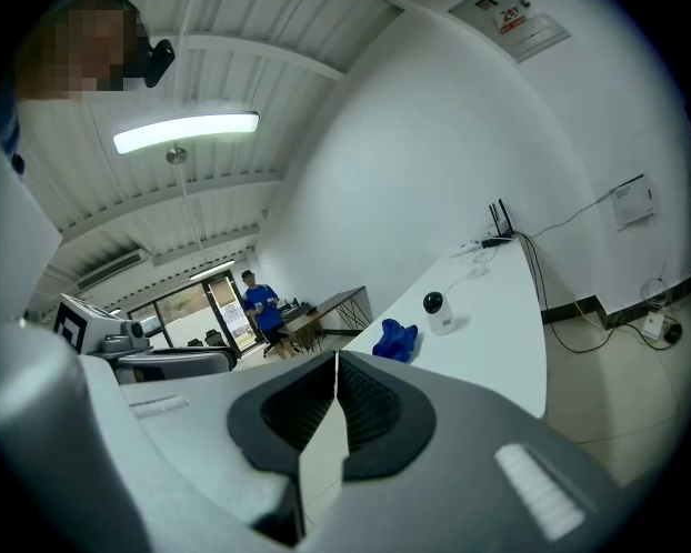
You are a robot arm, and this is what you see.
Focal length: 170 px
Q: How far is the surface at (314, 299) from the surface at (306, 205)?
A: 5.0 feet
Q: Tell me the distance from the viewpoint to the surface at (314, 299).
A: Somewhere near 9.3 feet.
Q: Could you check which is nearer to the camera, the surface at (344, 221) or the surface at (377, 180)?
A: The surface at (377, 180) is the nearer one.
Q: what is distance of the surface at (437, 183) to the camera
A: Roughly 3.3 feet.
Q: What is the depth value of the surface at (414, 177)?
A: About 3.6 feet from the camera.
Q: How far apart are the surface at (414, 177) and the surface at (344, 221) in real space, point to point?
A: Approximately 2.8 feet.
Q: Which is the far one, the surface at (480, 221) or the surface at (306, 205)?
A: Looks like the surface at (306, 205).
